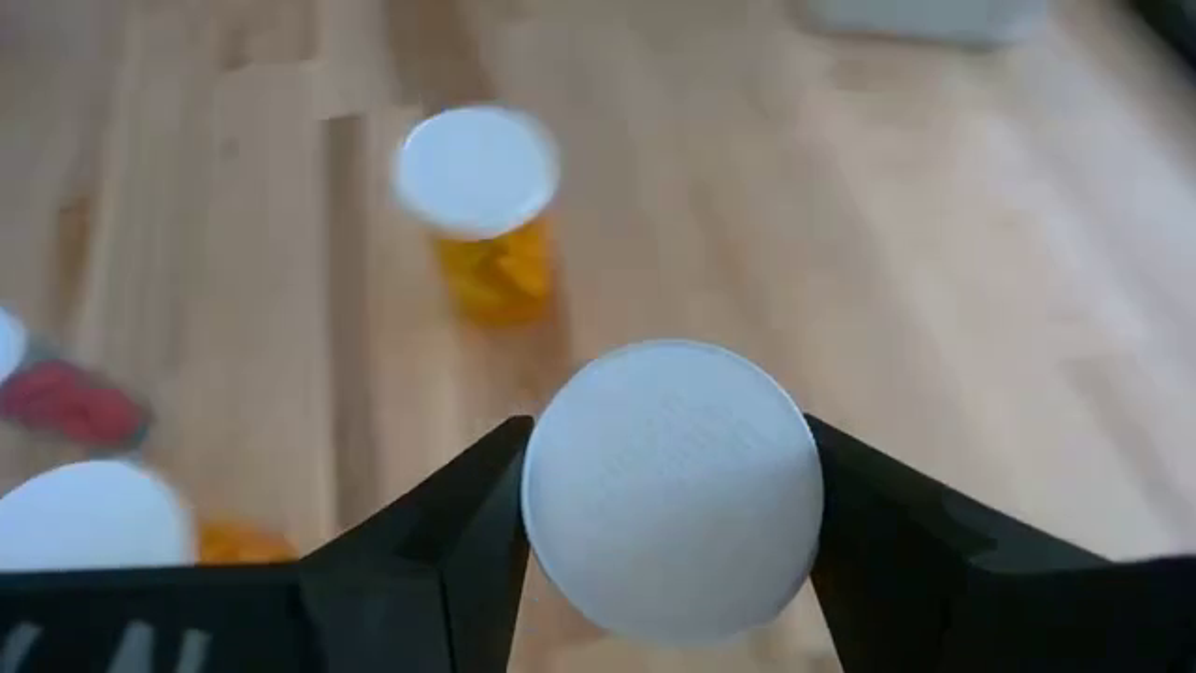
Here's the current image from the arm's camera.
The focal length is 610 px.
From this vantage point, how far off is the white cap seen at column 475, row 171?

I'd say 0.177 m.

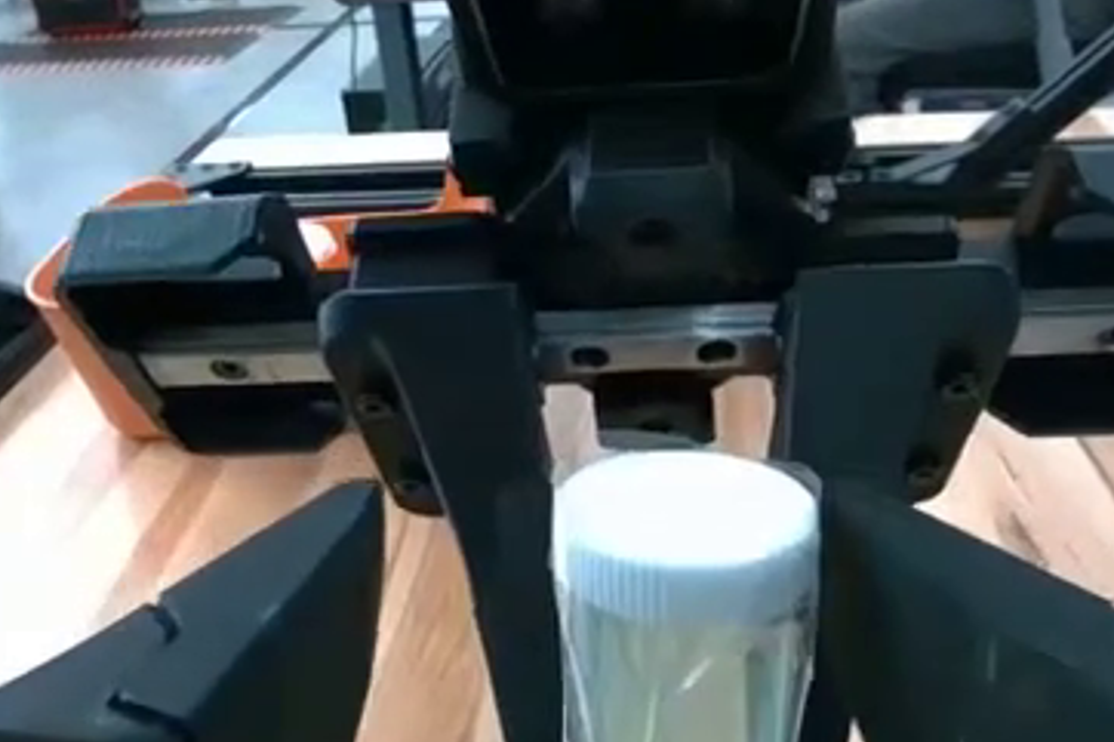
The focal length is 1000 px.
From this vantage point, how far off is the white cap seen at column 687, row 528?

I'd say 0.093 m.

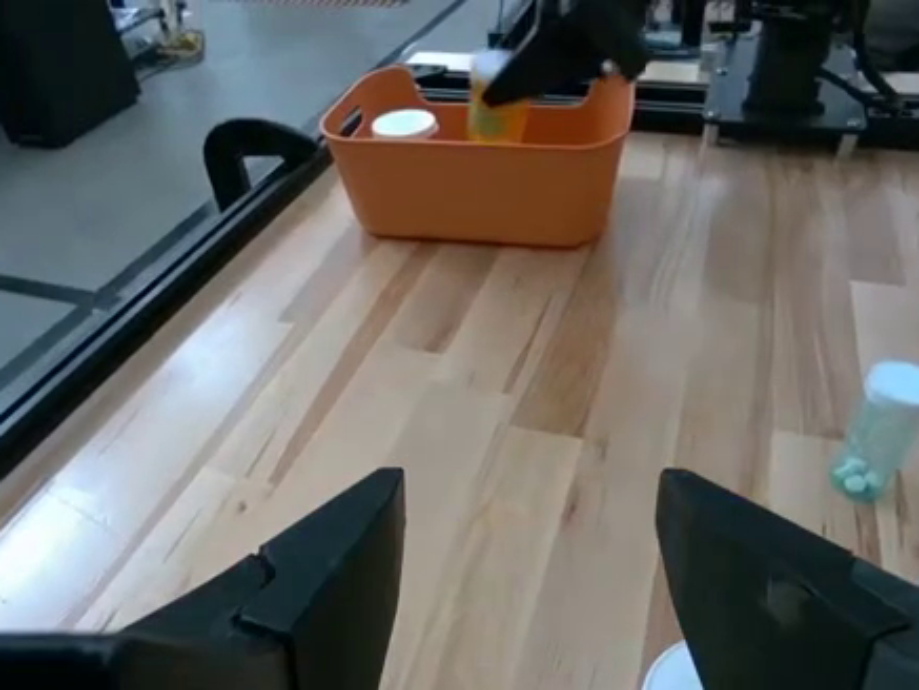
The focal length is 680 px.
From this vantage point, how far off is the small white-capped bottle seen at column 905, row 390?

I'd say 0.263 m.

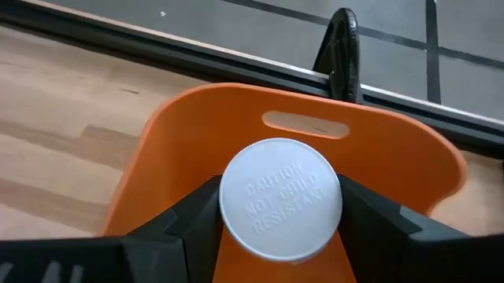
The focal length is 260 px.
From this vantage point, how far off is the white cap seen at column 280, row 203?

I'd say 0.088 m.

